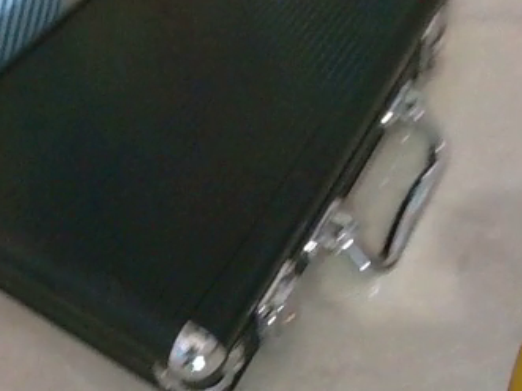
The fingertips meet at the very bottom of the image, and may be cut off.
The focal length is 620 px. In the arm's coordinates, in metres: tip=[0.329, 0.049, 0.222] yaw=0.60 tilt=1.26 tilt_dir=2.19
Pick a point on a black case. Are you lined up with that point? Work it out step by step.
Black case: at (172, 126)
Going straight down, the gripper lands: below the image
Gap right in the image ≈ -0.018 m
Gap up in the image ≈ 0.183 m
Image right, in the arm's axes = (cos(yaw), sin(yaw)) = (cos(0.60), sin(0.60)) = (0.825, 0.565)
Image up, in the arm's axes = (-sin(yaw), cos(yaw)) = (-0.565, 0.825)
Move = gap right · image right + gap up · image up = -0.018 · (0.825, 0.565) + 0.183 · (-0.565, 0.825) = (-0.118, 0.141) m
Target = tip + move = (0.329, 0.049) + (-0.118, 0.141) = (0.211, 0.190) m
Distance to move = √((-0.118)² + 0.141²) = 0.184 m
Lined up (within 0.02 m)? 0.184 ≥ 0.02, so no
